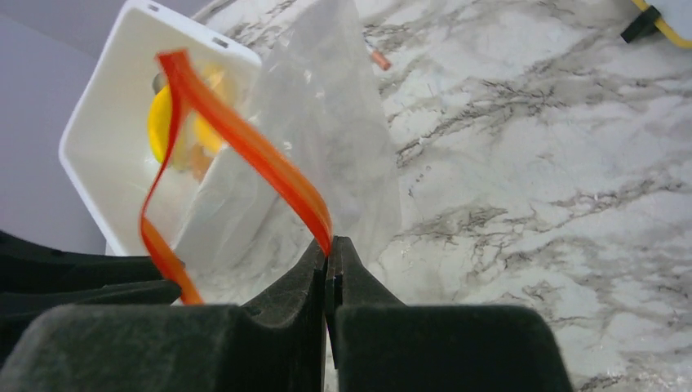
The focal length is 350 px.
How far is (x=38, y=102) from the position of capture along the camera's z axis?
0.741 meters

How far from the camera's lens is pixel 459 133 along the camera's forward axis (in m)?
0.410

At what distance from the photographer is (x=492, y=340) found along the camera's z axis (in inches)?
1.26

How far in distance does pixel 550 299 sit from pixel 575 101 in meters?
0.198

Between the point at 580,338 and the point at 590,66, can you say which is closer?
the point at 580,338

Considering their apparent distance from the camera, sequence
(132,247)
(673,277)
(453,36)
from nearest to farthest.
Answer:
1. (673,277)
2. (453,36)
3. (132,247)

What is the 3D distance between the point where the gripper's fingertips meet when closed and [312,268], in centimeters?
4.6

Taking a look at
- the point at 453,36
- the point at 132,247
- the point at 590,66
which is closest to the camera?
the point at 590,66

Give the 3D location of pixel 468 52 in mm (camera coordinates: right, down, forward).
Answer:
(144, -175, 422)

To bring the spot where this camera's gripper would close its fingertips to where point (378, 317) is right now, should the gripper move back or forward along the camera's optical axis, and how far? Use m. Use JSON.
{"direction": "back", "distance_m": 0.115}

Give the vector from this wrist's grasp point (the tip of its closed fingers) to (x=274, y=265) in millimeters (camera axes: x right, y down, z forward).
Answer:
(-101, 79, 363)

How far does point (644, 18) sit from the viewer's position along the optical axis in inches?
12.31

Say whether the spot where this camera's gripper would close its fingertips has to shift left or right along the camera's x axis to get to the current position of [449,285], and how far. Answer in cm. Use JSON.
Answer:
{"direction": "right", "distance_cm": 11.6}

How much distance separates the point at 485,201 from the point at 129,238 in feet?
1.544

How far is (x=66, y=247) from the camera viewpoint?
733 millimetres

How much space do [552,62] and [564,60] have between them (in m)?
0.010

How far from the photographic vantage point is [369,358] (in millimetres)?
31

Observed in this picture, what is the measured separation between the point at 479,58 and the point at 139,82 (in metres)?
0.598

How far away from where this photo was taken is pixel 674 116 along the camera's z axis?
31.2 cm

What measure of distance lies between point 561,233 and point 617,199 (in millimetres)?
56

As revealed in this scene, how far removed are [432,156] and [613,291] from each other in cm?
22.0

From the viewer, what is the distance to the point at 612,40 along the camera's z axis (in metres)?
0.347

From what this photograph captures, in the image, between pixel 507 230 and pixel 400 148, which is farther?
pixel 400 148

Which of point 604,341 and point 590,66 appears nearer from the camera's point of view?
point 604,341

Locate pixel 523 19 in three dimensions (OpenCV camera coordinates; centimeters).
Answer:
(19.7, -20.2, 39.5)

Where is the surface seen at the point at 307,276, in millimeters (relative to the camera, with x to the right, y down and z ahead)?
(-11, 21, 97)

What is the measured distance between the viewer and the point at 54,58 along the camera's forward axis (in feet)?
2.575
